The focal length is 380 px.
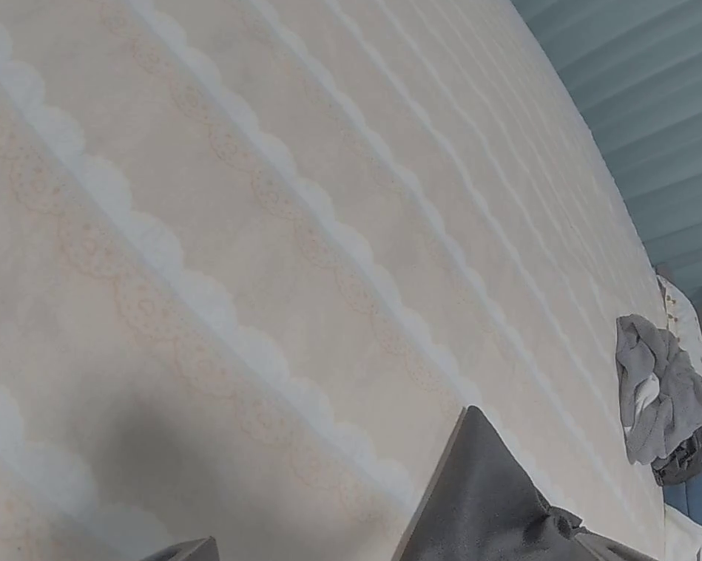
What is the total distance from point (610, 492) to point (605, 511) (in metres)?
0.029

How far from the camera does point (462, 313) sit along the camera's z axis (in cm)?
23.8

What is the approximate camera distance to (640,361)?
0.453 metres

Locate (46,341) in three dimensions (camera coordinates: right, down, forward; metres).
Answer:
(-0.093, 0.014, 0.100)

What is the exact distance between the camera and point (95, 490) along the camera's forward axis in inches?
3.62

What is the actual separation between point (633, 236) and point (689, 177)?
56.4 cm

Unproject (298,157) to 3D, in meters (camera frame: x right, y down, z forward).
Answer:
(-0.026, -0.062, 0.193)

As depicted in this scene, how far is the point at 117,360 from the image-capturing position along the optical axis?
11.2cm

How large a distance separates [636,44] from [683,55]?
169 mm

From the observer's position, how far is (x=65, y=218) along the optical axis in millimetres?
116

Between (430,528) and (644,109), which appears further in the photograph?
(644,109)

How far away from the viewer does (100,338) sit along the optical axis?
111 mm

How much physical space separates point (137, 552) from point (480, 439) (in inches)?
6.84

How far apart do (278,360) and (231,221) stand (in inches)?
2.35

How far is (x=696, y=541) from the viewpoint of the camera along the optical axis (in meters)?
0.421

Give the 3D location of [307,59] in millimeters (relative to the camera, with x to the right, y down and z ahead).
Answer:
(-28, -136, 226)

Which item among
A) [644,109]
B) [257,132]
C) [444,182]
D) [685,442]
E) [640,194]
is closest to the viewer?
[257,132]

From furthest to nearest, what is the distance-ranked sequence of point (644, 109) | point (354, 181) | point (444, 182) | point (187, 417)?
point (644, 109)
point (444, 182)
point (354, 181)
point (187, 417)

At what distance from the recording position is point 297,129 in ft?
0.654

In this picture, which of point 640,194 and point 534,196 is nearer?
point 534,196

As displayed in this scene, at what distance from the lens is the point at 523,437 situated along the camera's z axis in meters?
0.240

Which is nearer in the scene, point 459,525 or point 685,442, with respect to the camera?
point 459,525

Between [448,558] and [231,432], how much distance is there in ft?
0.395
